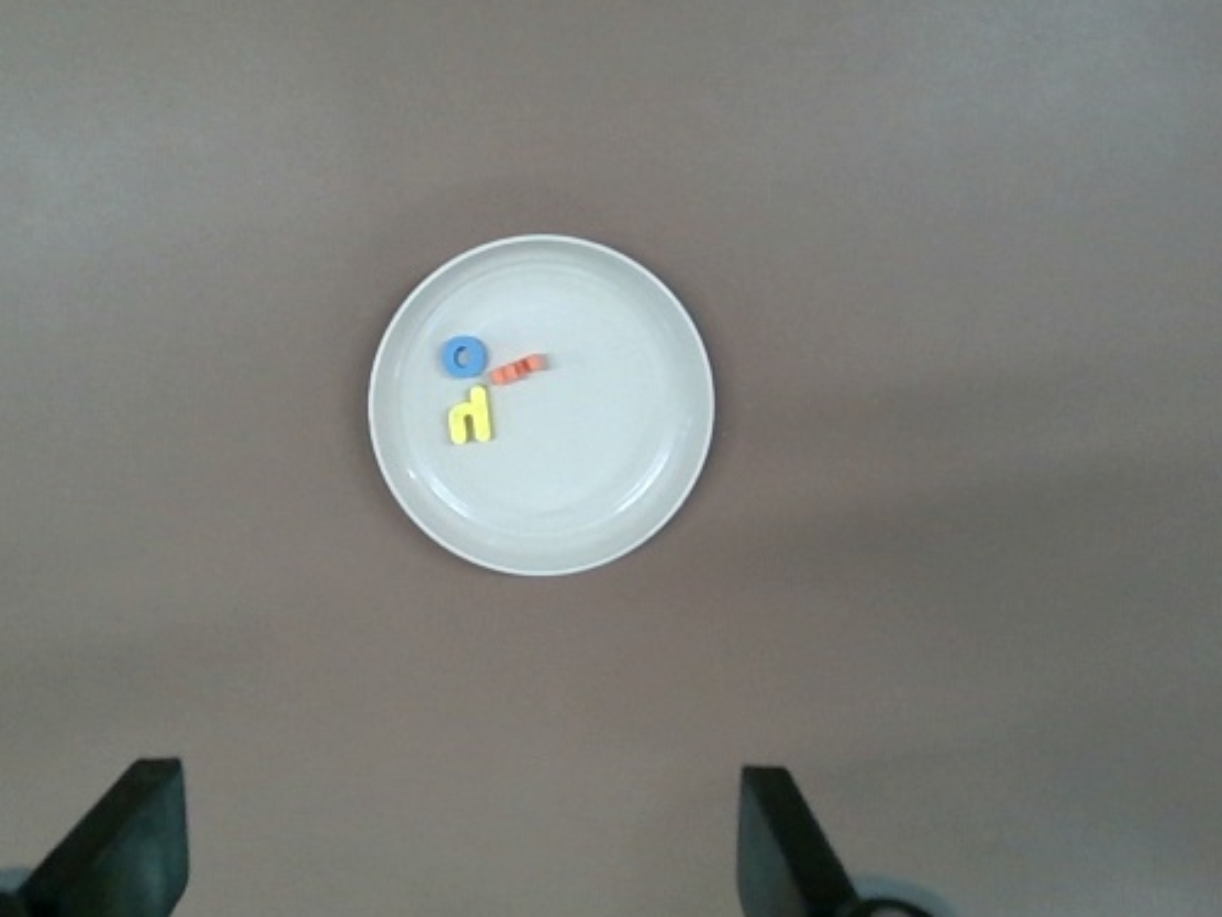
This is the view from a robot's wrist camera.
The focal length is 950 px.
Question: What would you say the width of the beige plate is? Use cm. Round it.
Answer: 20

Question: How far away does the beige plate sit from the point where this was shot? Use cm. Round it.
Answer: 57

